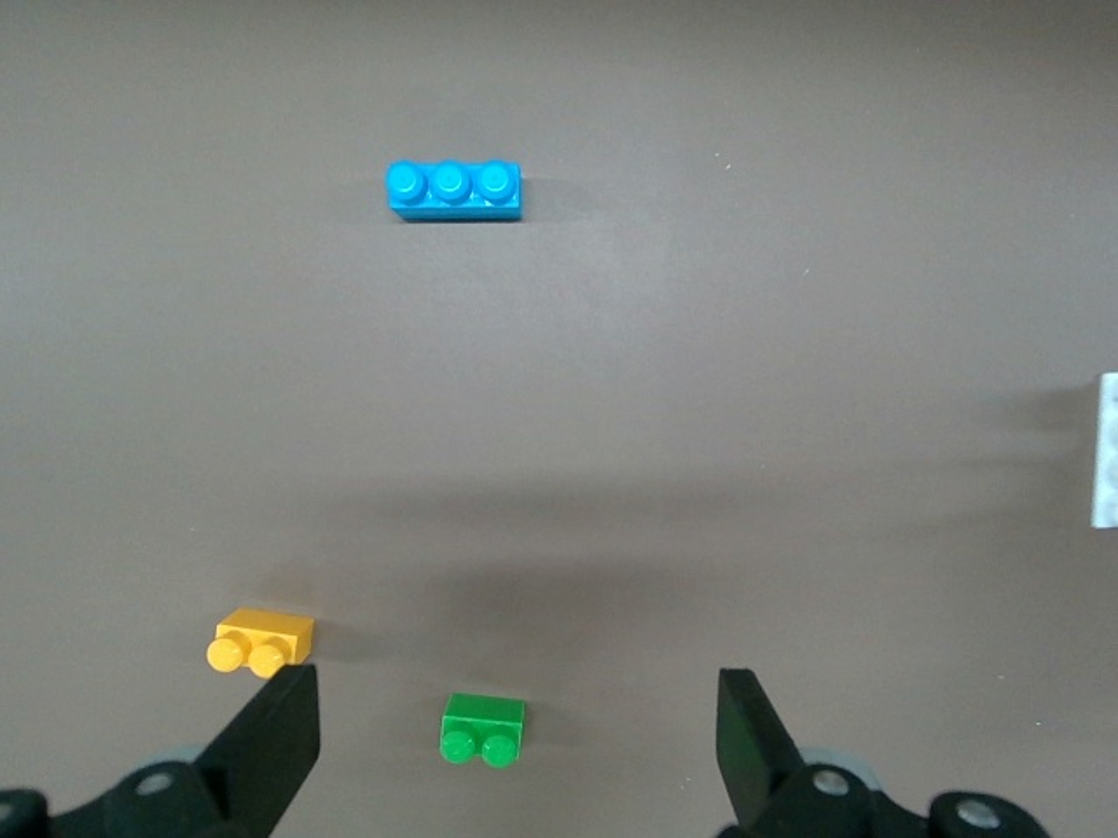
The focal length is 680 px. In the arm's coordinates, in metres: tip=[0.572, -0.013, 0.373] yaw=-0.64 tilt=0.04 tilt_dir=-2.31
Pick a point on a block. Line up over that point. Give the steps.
Block: at (448, 191)
Spot straight below the gripper: (554, 442)
Gap right in the picture ≈ -0.068 m
Gap up in the picture ≈ 0.187 m
Picture right, in the arm's axes = (cos(yaw), sin(yaw)) = (cos(-0.64), sin(-0.64)) = (0.802, -0.597)
Picture up, in the arm's axes = (-sin(yaw), cos(yaw)) = (0.597, 0.802)
Move = gap right × picture right + gap up × picture up = -0.068 × (0.802, -0.597) + 0.187 × (0.597, 0.802) = (0.057, 0.191) m
Target = tip + move = (0.572, -0.013) + (0.057, 0.191) = (0.629, 0.178) m
Length of the move = √(0.057² + 0.191²) = 0.199 m
Lined up to begin with (within 0.02 m)? 0.199 ≥ 0.02, so no
